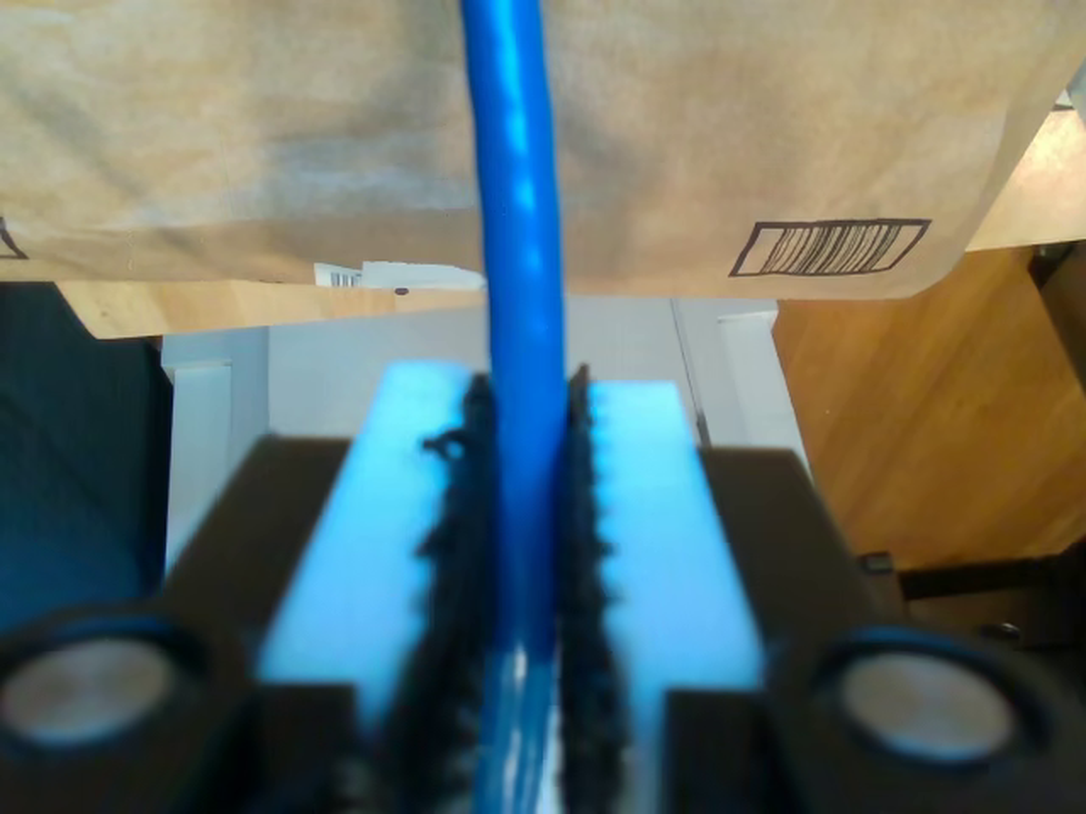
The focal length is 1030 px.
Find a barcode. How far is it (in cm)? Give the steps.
Position in the image: (823, 246)
Edge pixels: (743, 251), (912, 246)
Span in pixels = sqrt((912 - 743)^2 + (251 - 246)^2) = 169 px
Real span: about 6.9 cm
Depth = focal length * real span / span in pixels = 1030 * 6.9 / 169 = 42.1 cm
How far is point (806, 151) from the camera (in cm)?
37.8
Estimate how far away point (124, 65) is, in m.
0.32
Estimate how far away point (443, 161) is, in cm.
36.2
